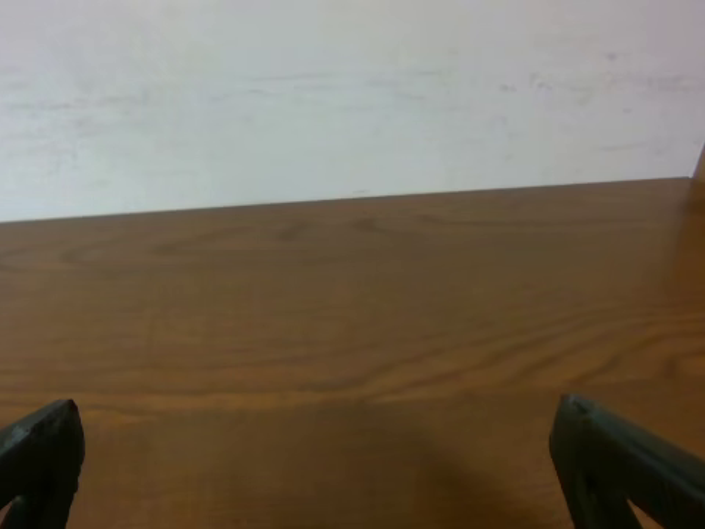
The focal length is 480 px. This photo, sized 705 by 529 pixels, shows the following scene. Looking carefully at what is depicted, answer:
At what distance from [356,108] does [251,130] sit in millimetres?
122

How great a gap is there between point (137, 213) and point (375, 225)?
0.970 ft

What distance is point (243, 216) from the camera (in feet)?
1.855

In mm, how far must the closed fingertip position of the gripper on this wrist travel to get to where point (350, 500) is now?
192

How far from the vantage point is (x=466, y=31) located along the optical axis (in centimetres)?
51.8

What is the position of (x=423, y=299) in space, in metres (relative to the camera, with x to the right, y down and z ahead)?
(0.061, 0.030, 0.424)

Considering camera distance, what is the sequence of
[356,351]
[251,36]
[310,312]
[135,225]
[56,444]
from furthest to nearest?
[135,225] → [251,36] → [310,312] → [356,351] → [56,444]

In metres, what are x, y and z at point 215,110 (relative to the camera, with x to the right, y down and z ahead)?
(-0.156, -0.174, 0.526)

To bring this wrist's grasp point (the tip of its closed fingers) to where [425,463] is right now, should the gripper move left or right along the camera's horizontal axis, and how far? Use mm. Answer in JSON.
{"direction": "right", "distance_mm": 50}

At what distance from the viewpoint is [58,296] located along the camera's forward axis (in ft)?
1.395

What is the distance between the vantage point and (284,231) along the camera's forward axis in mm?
535

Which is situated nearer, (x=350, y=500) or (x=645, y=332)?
(x=350, y=500)

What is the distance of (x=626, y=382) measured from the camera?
13.43 inches

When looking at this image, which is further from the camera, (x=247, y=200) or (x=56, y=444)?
(x=247, y=200)

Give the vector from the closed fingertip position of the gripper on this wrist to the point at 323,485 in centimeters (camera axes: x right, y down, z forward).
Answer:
(-0.8, 9.1, 17.4)

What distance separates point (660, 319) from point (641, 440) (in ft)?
1.259

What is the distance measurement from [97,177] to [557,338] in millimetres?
517

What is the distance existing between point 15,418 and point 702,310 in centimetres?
52.9

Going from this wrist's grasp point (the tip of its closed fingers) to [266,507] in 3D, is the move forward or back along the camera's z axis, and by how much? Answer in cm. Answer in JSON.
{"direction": "forward", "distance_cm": 16.2}

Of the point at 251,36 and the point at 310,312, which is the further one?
the point at 251,36

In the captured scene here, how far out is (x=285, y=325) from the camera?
39.2 centimetres

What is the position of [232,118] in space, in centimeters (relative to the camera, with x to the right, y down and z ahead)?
(-13.7, -16.7, 53.2)

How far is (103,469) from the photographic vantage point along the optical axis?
272mm

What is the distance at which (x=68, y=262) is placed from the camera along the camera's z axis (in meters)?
0.478

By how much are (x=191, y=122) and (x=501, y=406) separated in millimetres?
432

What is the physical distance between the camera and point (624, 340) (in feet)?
1.249

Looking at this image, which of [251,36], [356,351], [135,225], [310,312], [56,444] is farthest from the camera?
[135,225]
